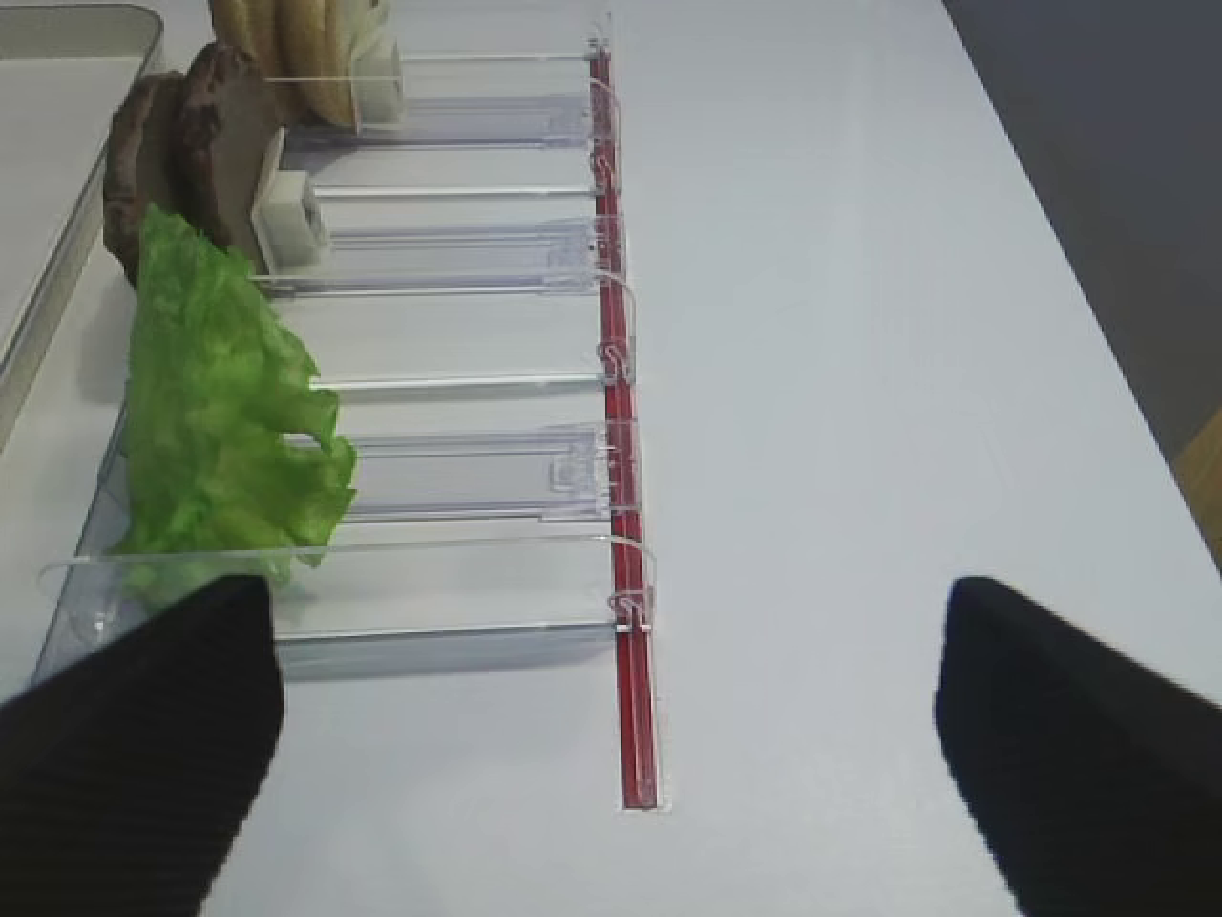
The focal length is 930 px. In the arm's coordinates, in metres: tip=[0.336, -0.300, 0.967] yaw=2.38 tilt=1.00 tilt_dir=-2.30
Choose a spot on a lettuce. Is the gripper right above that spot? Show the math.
Lettuce: at (218, 383)
Where the gripper would land: (639, 913)
Error right in the picture: about -0.119 m
Error up in the picture: about 0.128 m
Picture right, in the arm's axes = (cos(yaw), sin(yaw)) = (cos(2.38), sin(2.38)) = (-0.724, 0.690)
Picture up, in the arm's axes = (-sin(yaw), cos(yaw)) = (-0.690, -0.724)
Move = error right * picture right + error up * picture up = -0.119 * (-0.724, 0.690) + 0.128 * (-0.690, -0.724) = (-0.002, -0.175) m
Goal = tip + move = (0.336, -0.300) + (-0.002, -0.175) = (0.334, -0.475) m
Length of the move = sqrt((-0.002)^2 + (-0.175)^2) = 0.175 m
Lined up (within 0.02 m)? 0.175 >= 0.02, so no
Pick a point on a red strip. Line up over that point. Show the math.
Red strip: at (638, 749)
Where the gripper would land: (639, 913)
Error right in the picture: about 0.000 m
Error up in the picture: about 0.045 m
Picture right, in the arm's axes = (cos(yaw), sin(yaw)) = (cos(2.38), sin(2.38)) = (-0.724, 0.690)
Picture up, in the arm's axes = (-sin(yaw), cos(yaw)) = (-0.690, -0.724)
Move = error right * picture right + error up * picture up = 0.000 * (-0.724, 0.690) + 0.045 * (-0.690, -0.724) = (-0.031, -0.033) m
Goal = tip + move = (0.336, -0.300) + (-0.031, -0.033) = (0.305, -0.333) m
Length of the move = sqrt((-0.031)^2 + (-0.033)^2) = 0.045 m
Lined up before moving (within 0.02 m)? 0.045 >= 0.02, so no
